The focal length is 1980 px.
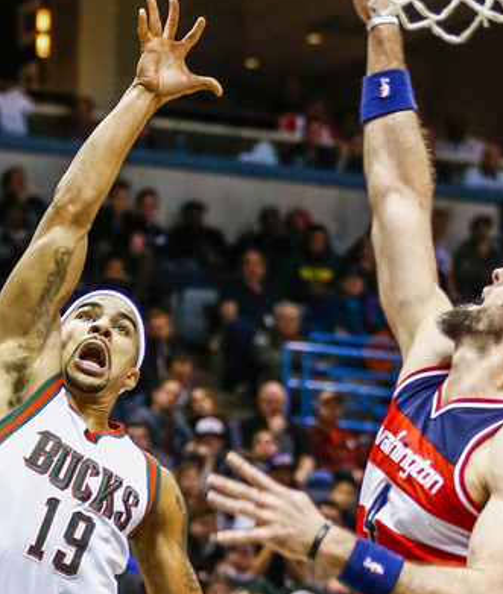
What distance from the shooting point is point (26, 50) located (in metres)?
21.0

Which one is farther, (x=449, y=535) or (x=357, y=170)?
(x=357, y=170)

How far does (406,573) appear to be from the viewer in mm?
4021

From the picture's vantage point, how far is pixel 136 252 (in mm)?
15438

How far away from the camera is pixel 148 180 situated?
18.1 meters

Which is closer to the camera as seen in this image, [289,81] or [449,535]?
[449,535]

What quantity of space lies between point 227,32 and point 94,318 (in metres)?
15.9

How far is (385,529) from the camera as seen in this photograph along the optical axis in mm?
4537

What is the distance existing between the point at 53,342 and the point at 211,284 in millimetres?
11491

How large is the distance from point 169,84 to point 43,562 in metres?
1.38

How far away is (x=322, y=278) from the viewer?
17.0 m

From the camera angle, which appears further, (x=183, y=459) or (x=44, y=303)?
(x=183, y=459)

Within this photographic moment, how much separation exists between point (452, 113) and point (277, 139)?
124 inches

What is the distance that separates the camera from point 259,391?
15.2m

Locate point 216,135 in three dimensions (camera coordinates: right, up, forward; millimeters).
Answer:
(-341, 1574, 19418)

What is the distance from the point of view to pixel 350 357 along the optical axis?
664 inches

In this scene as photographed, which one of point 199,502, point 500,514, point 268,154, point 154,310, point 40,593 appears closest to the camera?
point 500,514

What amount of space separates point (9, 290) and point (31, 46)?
16.1m

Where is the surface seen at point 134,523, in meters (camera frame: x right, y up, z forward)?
(-0.31, -0.59, 5.21)

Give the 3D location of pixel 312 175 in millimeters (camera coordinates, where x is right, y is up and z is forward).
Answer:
(569, 1137, 18575)

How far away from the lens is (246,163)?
18.4m

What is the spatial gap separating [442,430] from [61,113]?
14362 millimetres

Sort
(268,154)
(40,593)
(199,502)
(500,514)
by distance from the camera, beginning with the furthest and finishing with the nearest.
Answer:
(268,154)
(199,502)
(40,593)
(500,514)
